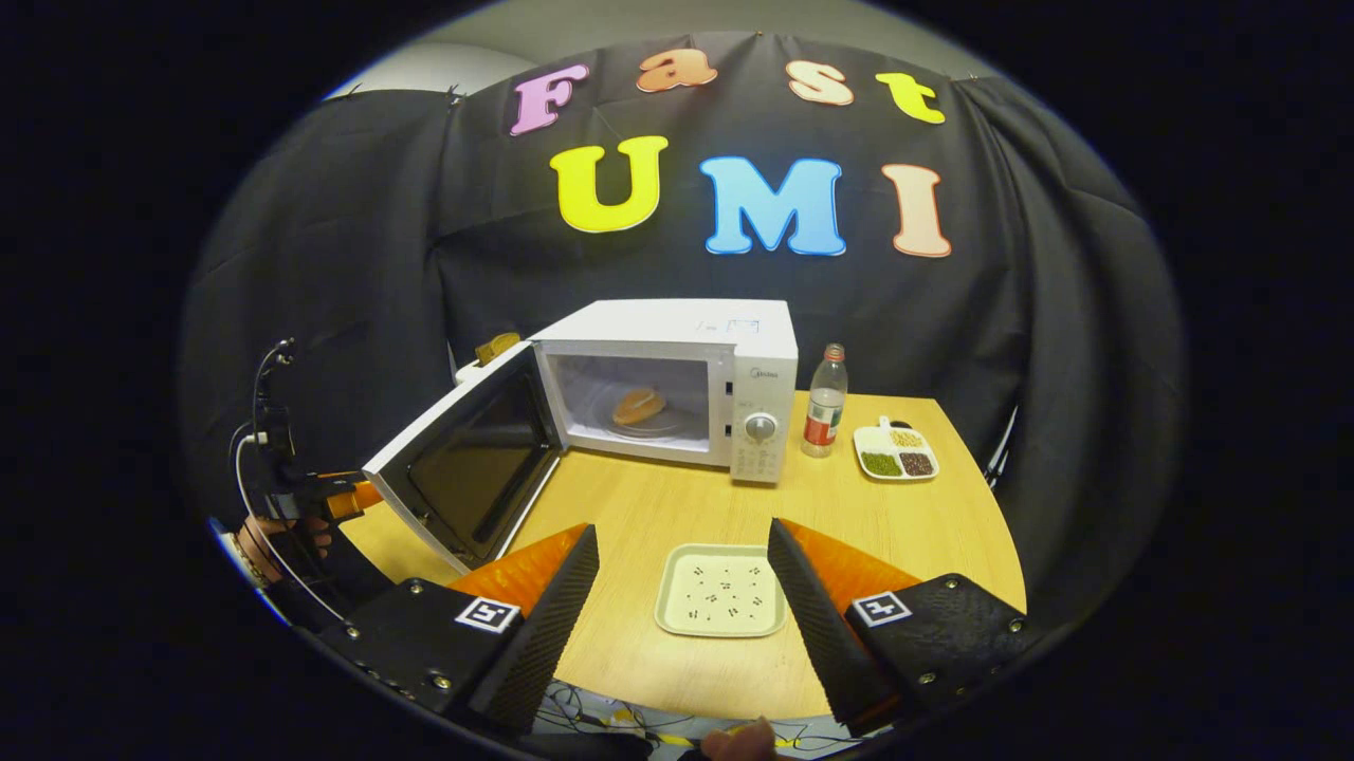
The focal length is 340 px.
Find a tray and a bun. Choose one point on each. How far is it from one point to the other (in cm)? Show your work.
Tray: at (872, 437), depth ~ 56.4 cm
Bun: at (641, 405), depth ~ 61.2 cm
Difference across the image ~ 44.0 cm
Depth difference = 61.2 - 56.4 = 4.8 cm
Total distance = sqrt(difference across the image**2 + depth difference**2) = sqrt(44.0**2 + 4.8**2) = 44.3 cm
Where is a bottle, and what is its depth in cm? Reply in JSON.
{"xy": [829, 376], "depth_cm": 49.3}
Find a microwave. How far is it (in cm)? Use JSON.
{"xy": [702, 352], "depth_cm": 45.0}
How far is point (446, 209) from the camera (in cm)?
75.9
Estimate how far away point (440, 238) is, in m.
0.81
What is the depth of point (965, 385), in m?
0.67
